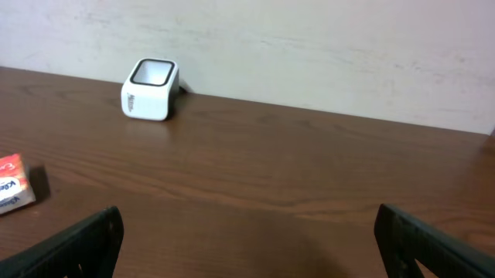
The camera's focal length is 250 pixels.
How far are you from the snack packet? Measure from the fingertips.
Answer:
29.9cm.
